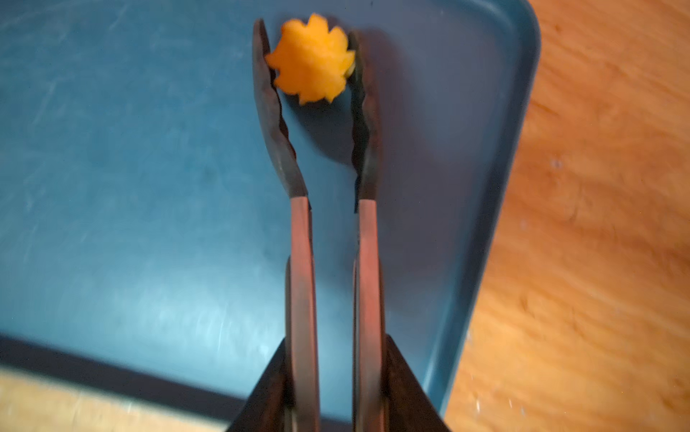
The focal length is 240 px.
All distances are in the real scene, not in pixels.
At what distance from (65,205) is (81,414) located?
113 mm

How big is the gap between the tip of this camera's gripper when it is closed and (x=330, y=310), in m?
0.050

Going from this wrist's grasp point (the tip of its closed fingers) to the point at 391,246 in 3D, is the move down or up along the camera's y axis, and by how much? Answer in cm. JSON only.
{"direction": "up", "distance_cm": 3.1}

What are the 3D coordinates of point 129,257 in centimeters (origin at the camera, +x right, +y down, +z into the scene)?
(-11.7, 2.5, 13.6)

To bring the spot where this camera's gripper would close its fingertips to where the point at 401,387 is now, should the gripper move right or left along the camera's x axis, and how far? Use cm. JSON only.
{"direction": "right", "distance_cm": 1.8}

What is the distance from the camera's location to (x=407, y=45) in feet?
0.480

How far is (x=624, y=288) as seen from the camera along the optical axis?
16.4 centimetres

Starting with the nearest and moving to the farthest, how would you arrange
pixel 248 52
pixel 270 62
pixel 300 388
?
pixel 300 388, pixel 270 62, pixel 248 52

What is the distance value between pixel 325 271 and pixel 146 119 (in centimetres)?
12.9

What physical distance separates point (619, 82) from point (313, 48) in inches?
8.14

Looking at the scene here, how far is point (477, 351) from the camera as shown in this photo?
156 mm

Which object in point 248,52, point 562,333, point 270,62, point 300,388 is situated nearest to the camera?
point 300,388

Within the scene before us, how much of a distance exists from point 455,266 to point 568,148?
10.7cm

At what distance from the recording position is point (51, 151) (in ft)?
0.433

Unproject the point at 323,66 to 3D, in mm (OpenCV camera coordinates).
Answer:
(-7, -66, 120)

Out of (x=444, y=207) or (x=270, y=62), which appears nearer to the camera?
(x=270, y=62)

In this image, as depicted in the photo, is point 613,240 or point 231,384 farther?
point 613,240

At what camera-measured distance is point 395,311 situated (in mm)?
148

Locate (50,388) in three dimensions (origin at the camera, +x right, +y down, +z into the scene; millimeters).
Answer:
(-164, 95, 138)

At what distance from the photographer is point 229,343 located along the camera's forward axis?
14.1 cm

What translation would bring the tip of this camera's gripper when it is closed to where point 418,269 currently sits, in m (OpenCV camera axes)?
(0.049, -0.017, 0.053)

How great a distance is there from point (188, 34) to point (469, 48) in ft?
0.548

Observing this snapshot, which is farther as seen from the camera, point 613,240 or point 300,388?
point 613,240

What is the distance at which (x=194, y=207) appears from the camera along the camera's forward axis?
138mm

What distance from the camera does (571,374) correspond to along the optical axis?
0.530 ft

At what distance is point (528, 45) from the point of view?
5.83 inches
